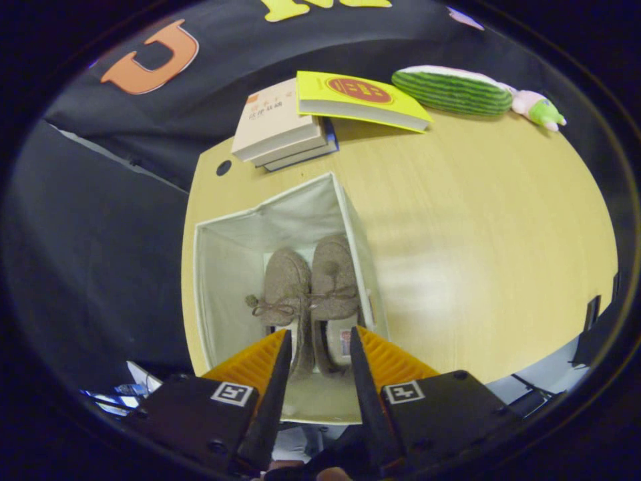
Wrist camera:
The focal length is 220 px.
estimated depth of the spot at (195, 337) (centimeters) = 38.9
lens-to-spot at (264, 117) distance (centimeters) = 35.0
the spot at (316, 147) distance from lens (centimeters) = 39.0
